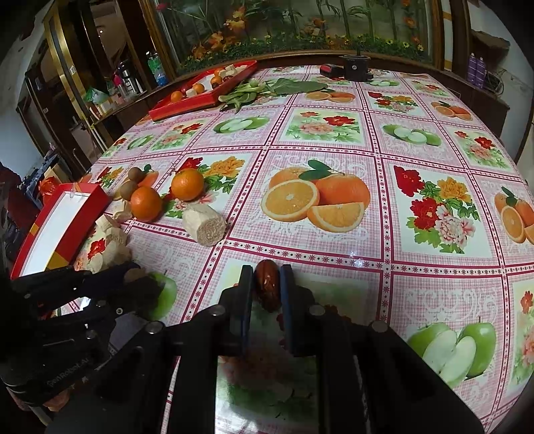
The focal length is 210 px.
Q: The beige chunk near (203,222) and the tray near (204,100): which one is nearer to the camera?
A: beige chunk
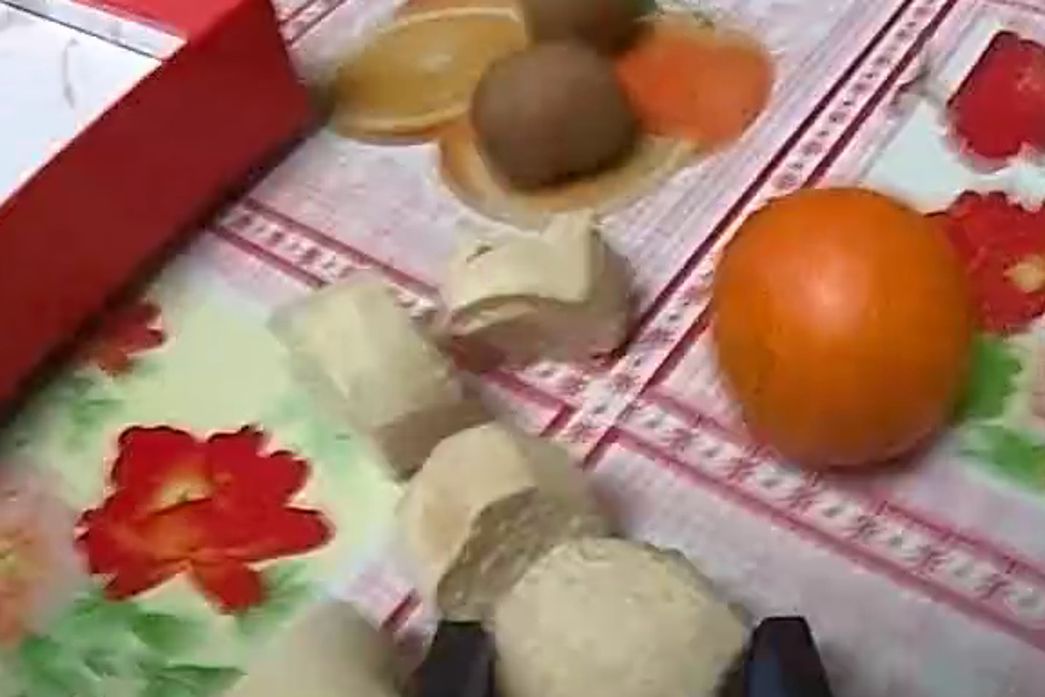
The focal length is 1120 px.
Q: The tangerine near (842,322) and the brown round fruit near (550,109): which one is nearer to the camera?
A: tangerine
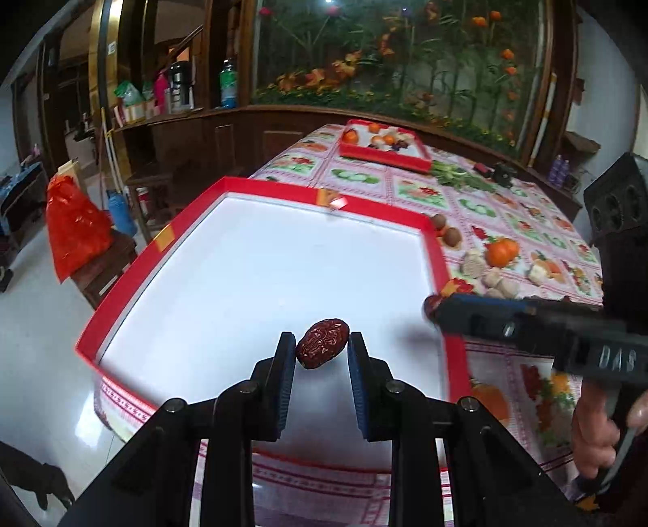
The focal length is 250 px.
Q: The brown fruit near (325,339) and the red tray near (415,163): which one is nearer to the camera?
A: brown fruit
